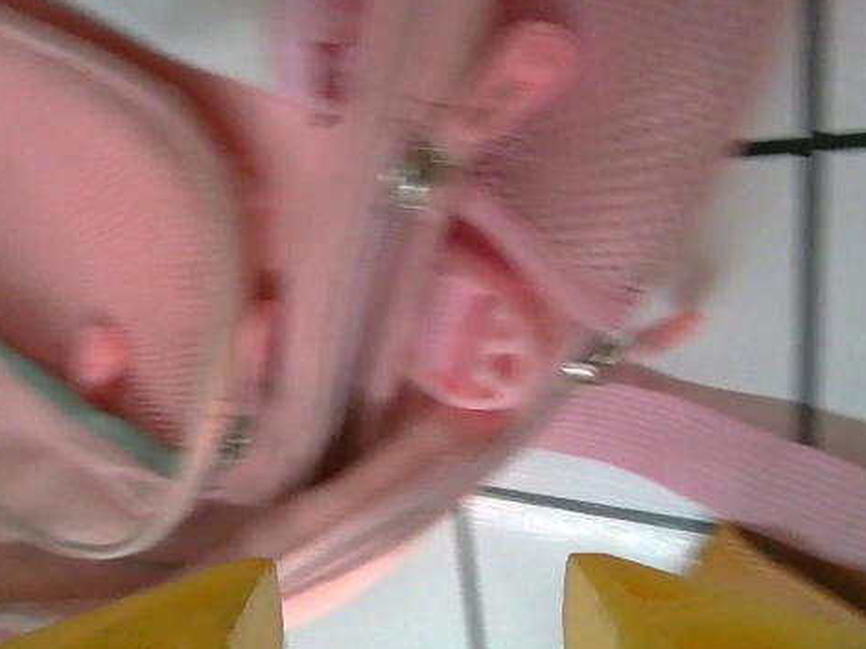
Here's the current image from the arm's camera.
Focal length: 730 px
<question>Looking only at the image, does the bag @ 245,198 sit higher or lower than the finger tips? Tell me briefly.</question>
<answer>The bag @ 245,198 is higher in the image.</answer>
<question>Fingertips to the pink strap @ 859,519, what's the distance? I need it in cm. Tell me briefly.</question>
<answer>Estimated at 13.4 centimeters.</answer>
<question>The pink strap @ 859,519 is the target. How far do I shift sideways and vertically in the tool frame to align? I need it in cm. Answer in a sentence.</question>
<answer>Shift 10.7 centimeters right and 4.6 centimeters down.</answer>
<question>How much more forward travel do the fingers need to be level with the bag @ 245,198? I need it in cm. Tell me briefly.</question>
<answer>Approx. 9.6 centimeters.</answer>
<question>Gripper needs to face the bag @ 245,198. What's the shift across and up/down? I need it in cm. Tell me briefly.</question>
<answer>Just 3.9 centimeters left and 2.3 centimeters up.</answer>
